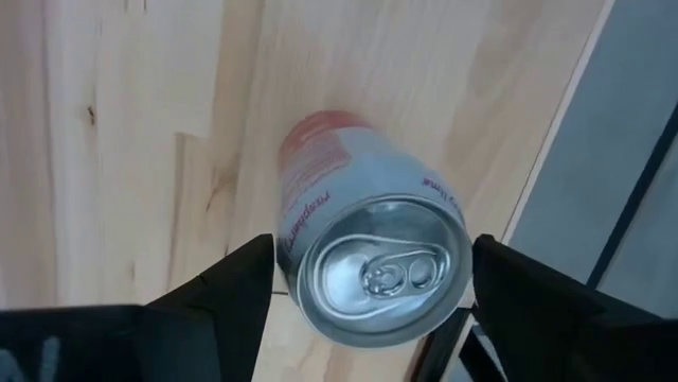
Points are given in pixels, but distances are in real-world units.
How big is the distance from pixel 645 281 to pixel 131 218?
1.991m

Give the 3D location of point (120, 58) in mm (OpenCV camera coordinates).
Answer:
(-137, -82, 208)

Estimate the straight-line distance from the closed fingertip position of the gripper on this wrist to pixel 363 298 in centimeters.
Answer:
2.1

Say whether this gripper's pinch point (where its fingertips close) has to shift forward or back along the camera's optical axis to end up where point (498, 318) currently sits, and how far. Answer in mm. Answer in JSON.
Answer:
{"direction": "back", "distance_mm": 22}

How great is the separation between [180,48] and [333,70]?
0.100 metres

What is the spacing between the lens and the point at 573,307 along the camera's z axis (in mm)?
64

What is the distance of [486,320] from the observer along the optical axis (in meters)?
0.091

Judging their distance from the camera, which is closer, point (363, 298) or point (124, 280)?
point (363, 298)

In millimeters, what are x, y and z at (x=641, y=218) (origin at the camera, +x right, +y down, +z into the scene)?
(1199, 104, 1360)

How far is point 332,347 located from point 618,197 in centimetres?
146.0

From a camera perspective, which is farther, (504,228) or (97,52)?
(504,228)

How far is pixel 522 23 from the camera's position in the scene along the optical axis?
0.207 metres

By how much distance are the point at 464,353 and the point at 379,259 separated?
31.0cm

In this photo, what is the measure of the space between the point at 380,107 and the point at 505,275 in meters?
0.145

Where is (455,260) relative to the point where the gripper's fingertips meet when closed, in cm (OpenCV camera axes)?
(2.9, 0.5, 1.1)

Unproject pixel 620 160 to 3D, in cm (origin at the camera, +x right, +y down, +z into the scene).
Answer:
(102.3, -11.5, 124.9)

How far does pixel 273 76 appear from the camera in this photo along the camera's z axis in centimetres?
19.0

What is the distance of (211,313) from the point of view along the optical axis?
6.1cm

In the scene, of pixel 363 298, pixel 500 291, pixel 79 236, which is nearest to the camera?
pixel 500 291

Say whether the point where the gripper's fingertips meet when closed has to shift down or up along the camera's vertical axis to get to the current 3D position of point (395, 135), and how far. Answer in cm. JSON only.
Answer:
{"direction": "up", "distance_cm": 5.4}

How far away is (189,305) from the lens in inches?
2.41

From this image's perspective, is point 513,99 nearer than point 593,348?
No

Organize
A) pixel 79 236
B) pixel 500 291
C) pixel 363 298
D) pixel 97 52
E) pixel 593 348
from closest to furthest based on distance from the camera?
pixel 593 348
pixel 500 291
pixel 363 298
pixel 97 52
pixel 79 236

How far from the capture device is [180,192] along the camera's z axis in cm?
24.5

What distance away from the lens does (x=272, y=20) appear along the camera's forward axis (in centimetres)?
18.0

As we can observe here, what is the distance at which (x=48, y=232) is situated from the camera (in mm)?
235

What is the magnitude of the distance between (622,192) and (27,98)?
1.676m
